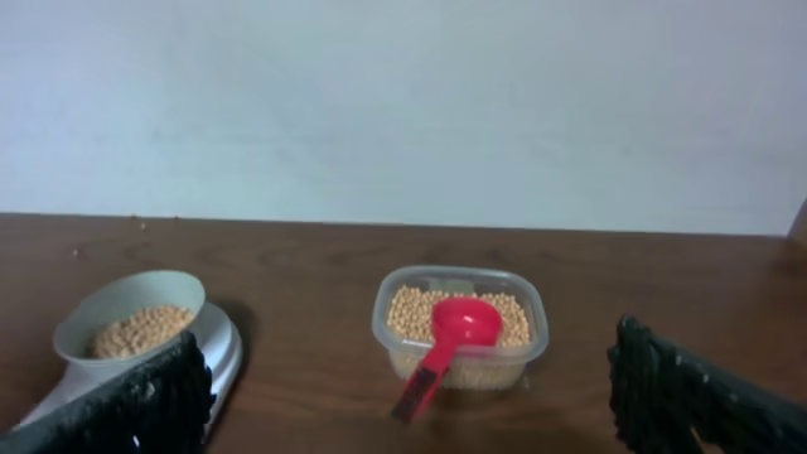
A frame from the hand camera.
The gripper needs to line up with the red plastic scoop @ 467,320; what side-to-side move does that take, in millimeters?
61 mm right
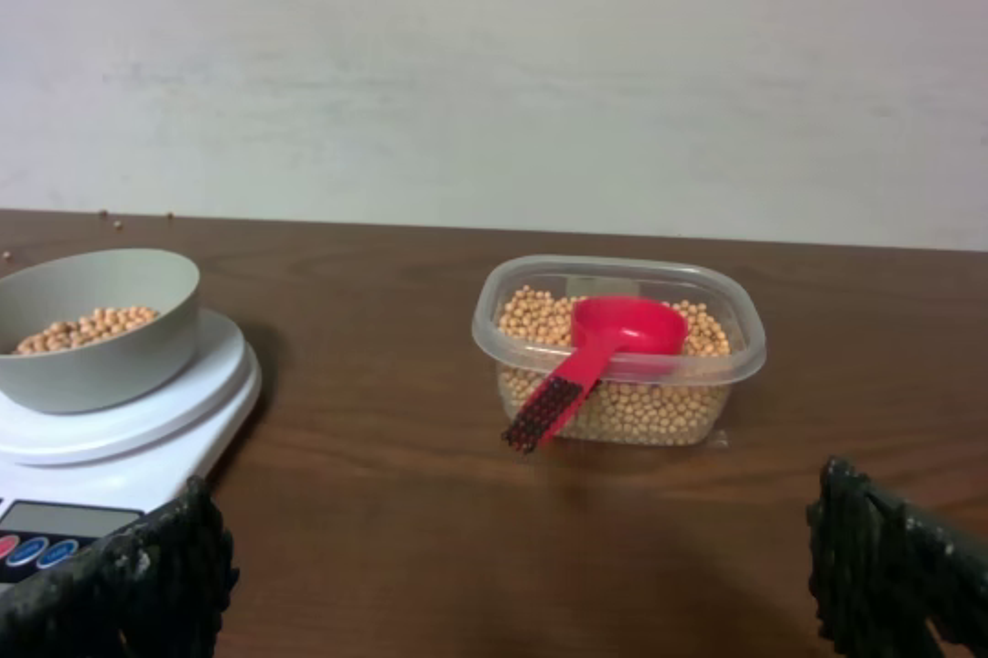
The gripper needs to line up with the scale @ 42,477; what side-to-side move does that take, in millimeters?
233 mm left
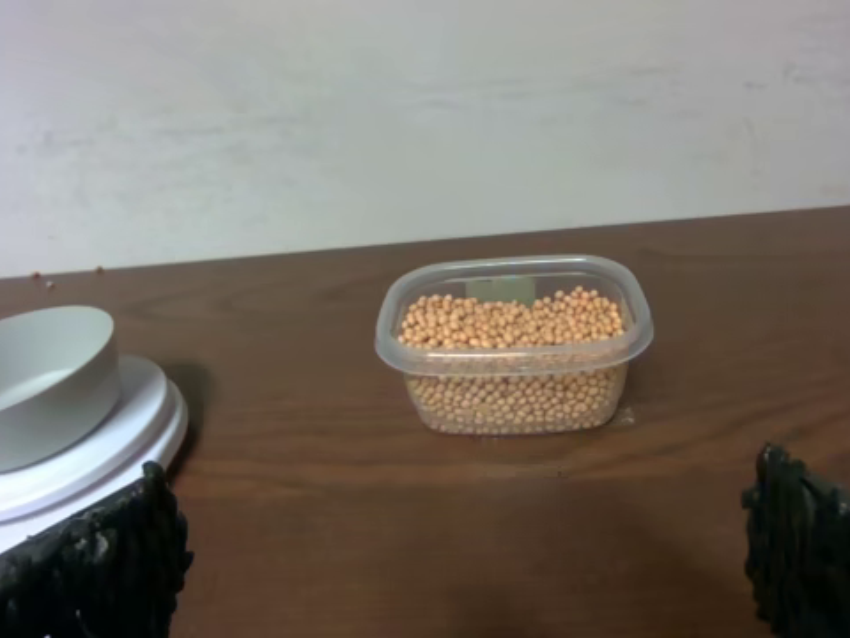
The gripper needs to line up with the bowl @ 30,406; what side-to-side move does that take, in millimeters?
217 mm left
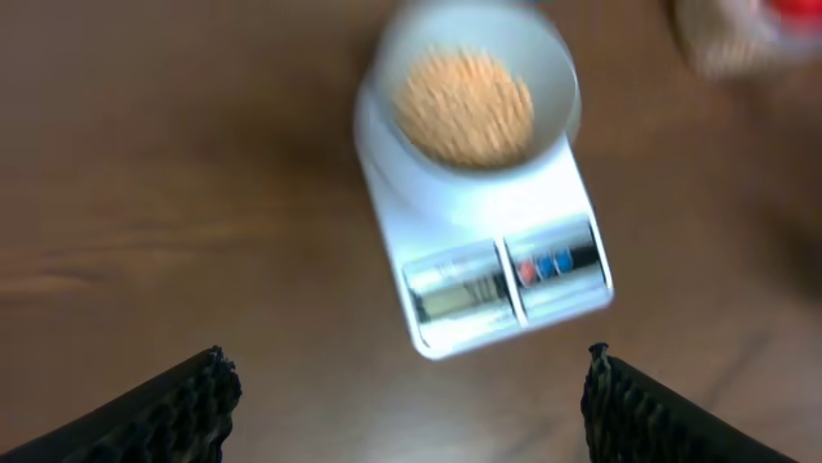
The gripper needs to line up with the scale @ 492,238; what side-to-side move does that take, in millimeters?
55 mm right
